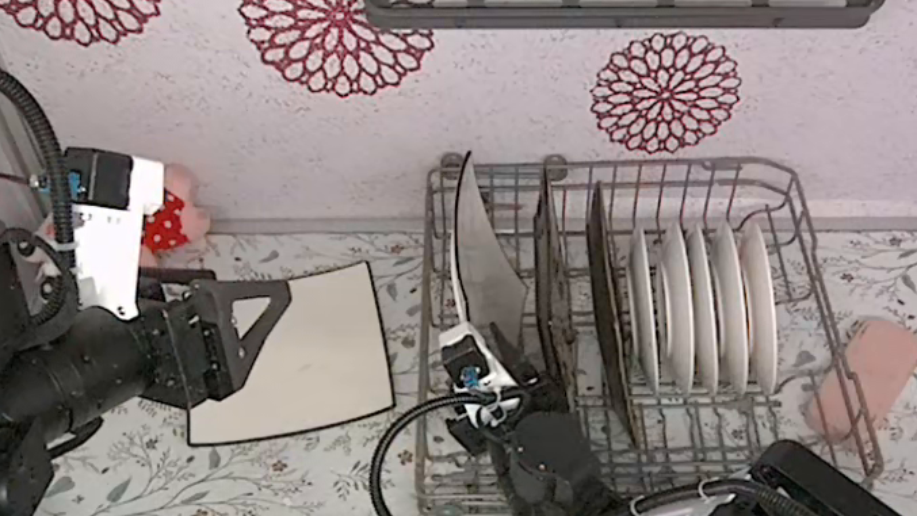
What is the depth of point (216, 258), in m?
1.209
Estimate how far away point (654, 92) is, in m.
1.149
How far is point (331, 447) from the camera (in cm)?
103.3
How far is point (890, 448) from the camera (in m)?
1.038
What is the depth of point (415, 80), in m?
1.121
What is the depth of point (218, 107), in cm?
114.9
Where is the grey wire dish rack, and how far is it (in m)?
(667, 392), 1.077 m
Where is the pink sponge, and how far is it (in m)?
(881, 355), 1.096 m
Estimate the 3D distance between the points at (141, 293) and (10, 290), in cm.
8.3
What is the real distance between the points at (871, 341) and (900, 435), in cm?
11.1
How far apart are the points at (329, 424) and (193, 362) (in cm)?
47.7
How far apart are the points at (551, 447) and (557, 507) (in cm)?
5.4
